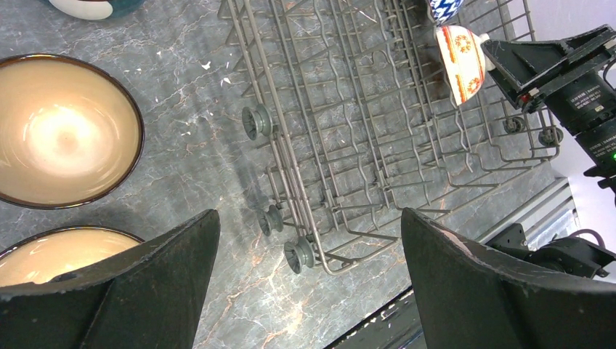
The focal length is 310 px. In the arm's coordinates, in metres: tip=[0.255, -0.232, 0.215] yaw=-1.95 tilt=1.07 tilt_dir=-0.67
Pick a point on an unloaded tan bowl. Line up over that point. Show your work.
Unloaded tan bowl: at (71, 123)
Going straight down, the gripper lands at: (222, 213)
Gap right in the picture ≈ -0.132 m
Gap up in the picture ≈ 0.078 m
Picture right, in the arm's axes = (cos(yaw), sin(yaw)) = (cos(-1.95), sin(-1.95)) = (-0.370, -0.929)
Picture up, in the arm's axes = (-sin(yaw), cos(yaw)) = (0.929, -0.370)
Move = gap right * picture right + gap up * picture up = -0.132 * (-0.370, -0.929) + 0.078 * (0.929, -0.370) = (0.121, 0.094) m
Target = tip + move = (0.255, -0.232) + (0.121, 0.094) = (0.376, -0.138) m
Length of the move = sqrt(0.121^2 + 0.094^2) = 0.153 m
Lined up to begin with (within 0.02 m)? 0.153 >= 0.02, so no
